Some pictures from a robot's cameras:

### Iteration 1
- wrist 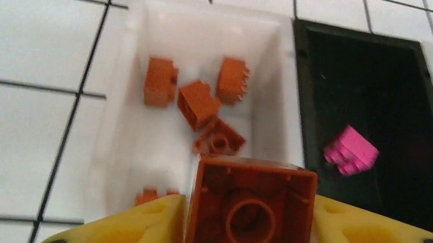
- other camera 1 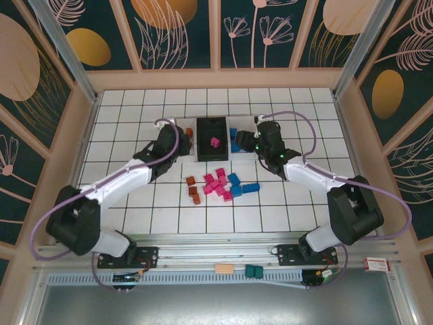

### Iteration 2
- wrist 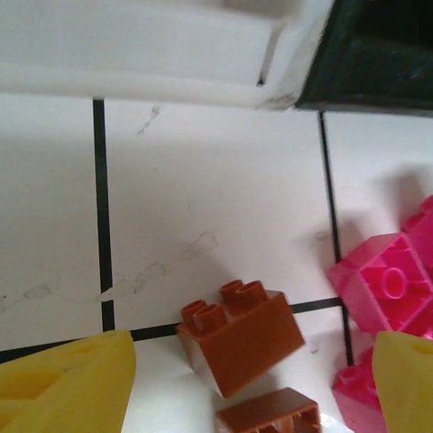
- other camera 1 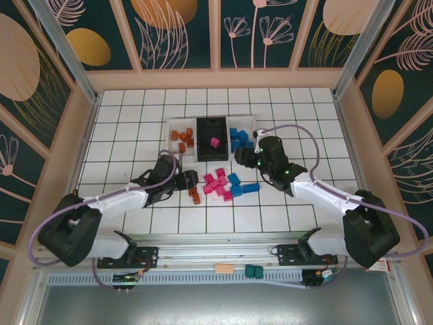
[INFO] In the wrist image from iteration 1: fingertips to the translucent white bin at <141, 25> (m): 0.157
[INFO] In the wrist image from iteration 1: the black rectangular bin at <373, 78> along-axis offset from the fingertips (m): 0.198
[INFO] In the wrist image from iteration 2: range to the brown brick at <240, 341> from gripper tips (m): 0.016
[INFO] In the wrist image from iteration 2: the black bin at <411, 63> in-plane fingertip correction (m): right: 0.062, then up: 0.065
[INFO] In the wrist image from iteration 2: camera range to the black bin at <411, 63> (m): 0.137
